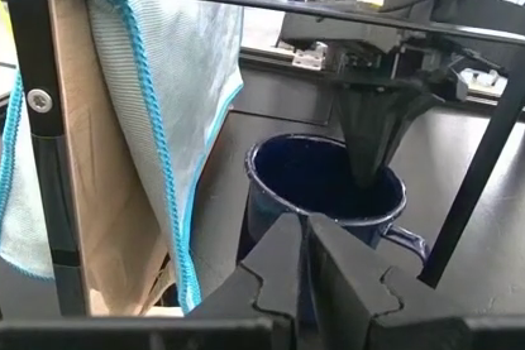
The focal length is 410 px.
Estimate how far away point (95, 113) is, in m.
0.144
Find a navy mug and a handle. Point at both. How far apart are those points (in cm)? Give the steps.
Navy mug: at (296, 164), depth ~ 29.4 cm
Handle: at (397, 235), depth ~ 24.9 cm
Offset in the image plane ~ 7.3 cm
Depth offset = 29.4 - 24.9 = 4.5 cm
Distance = sqrt(offset in the image plane**2 + depth offset**2) = sqrt(7.3**2 + 4.5**2) = 8.6 cm
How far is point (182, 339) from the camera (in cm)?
3.5
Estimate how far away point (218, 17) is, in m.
0.323
